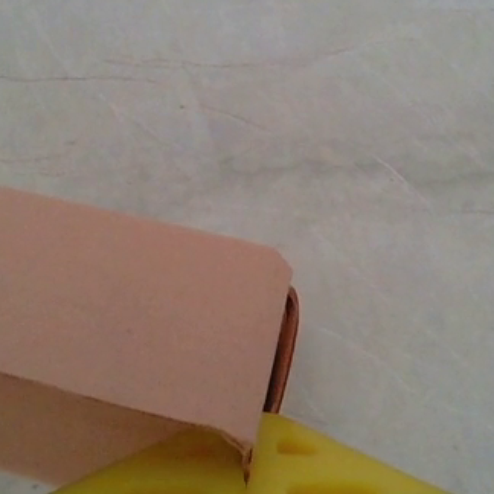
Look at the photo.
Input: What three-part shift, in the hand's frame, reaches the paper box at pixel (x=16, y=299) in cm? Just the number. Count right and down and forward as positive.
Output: [-3.4, -2.4, +0.6]
